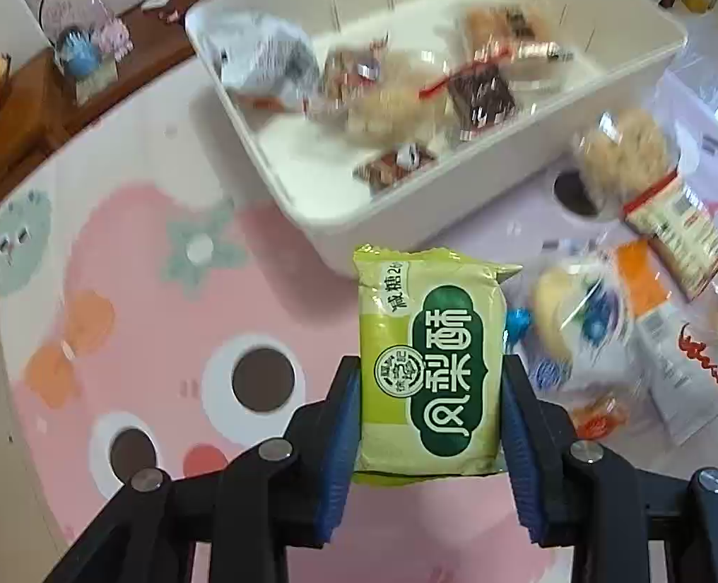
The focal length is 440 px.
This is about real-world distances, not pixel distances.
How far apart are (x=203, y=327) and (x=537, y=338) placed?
0.201 metres

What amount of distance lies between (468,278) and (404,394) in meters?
0.035

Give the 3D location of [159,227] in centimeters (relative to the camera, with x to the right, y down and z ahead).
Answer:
(-15.1, -4.5, 30.0)

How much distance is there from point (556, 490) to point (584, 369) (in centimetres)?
14.8

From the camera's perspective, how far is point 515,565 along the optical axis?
0.196m

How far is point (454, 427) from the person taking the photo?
10.5cm

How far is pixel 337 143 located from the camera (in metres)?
0.299

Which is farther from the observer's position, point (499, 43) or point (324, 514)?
point (499, 43)

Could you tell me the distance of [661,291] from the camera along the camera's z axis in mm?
216

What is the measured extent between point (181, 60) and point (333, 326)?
0.931 meters

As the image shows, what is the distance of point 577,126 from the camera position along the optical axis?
0.739ft

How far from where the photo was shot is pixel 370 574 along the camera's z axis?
0.206 metres

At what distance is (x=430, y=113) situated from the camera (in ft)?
0.877

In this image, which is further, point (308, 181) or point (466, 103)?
point (308, 181)

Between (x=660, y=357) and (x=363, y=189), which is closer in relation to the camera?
(x=660, y=357)

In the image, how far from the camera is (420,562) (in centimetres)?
20.5

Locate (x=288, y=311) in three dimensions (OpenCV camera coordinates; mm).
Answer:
(-43, 13, 264)

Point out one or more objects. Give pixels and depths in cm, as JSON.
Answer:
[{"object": "pink play mat", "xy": [144, 347], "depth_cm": 26.9}, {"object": "white storage bin", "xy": [623, 92], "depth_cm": 21.8}, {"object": "red-edged packet", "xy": [680, 234], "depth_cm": 22.9}, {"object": "green snack packet", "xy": [432, 347], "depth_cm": 10.9}]
